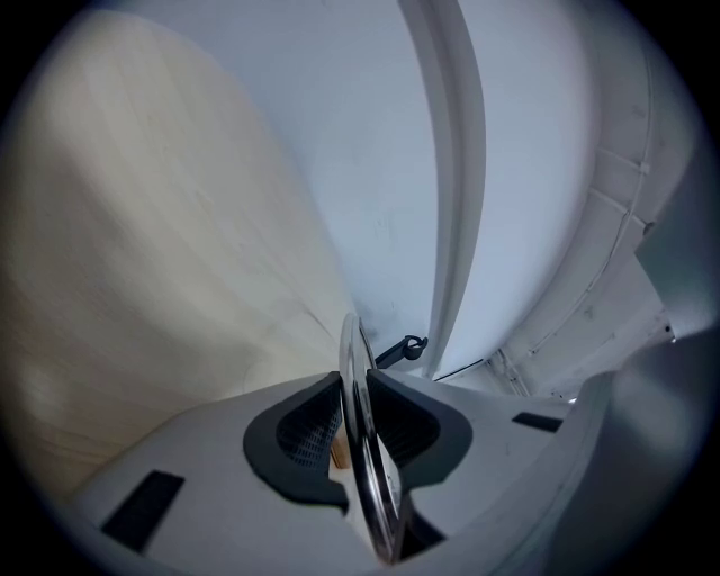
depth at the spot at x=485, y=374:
326.3 cm
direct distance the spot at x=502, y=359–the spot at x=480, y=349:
136.4 cm
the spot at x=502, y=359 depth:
281.1 cm
